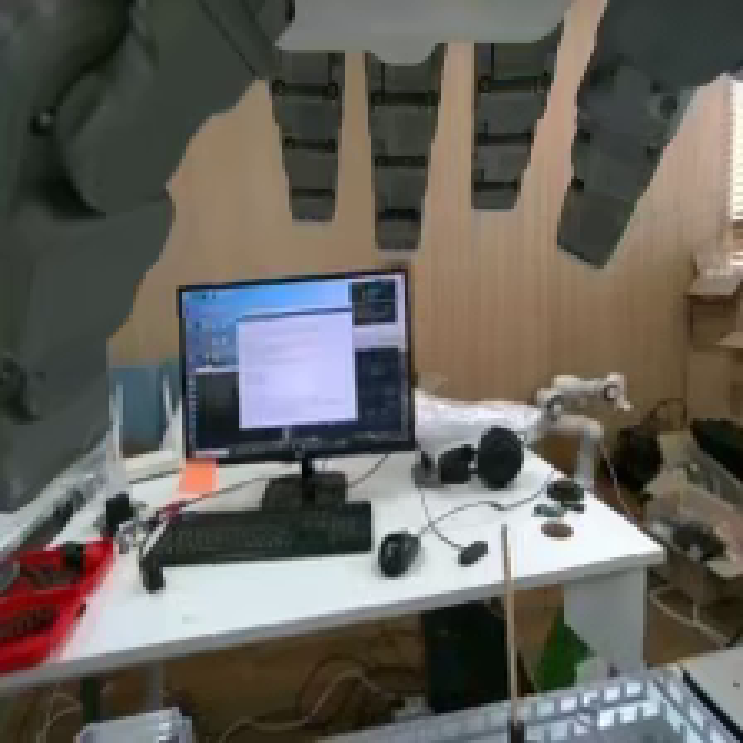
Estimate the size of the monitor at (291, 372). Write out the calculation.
Real size ~ 52.6 cm
Opposite edges: (184, 381), (409, 363)
Size in the image = sqrt((409 - 184)**2 + (381 - 363)**2) = 226 px
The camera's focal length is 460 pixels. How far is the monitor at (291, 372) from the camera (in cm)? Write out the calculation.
Distance from the camera = focal length * real size / size in the image = 460 * 52.6 / 226 = 107.1 cm
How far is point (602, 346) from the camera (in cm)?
297.0
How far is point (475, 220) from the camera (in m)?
2.743
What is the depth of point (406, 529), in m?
0.935
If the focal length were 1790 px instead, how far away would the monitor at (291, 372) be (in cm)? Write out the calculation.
Distance from the camera = focal length * real size / size in the image = 1790 * 52.6 / 226 = 416.6 cm
